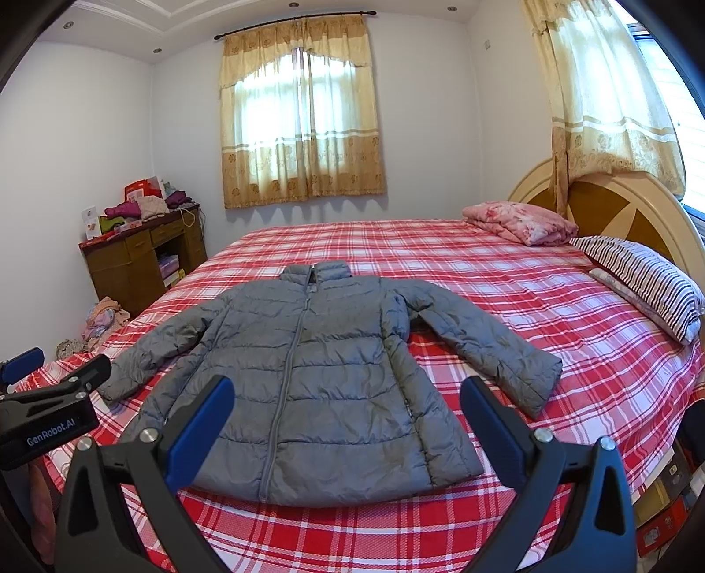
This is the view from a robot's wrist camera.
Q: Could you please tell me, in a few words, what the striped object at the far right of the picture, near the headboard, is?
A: A striped pillow
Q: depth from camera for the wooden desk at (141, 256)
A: 159 centimeters
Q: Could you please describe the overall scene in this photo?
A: A padded jacket is spread out on a large bed with a plaid sheet in a bright bedroom with curtained windows. A cluttered wooden desk stands by the left wall, and bedding lies near the curved headboard on the right. Parts of a gripper are visible along the lower edges of the picture.
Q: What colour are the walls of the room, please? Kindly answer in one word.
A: White
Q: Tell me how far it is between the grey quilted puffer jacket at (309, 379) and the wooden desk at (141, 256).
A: 194 centimeters
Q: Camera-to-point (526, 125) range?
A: 131 centimeters
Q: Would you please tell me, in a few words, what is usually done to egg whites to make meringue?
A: They are whisked with sugar
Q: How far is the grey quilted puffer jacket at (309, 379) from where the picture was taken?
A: 41 centimeters
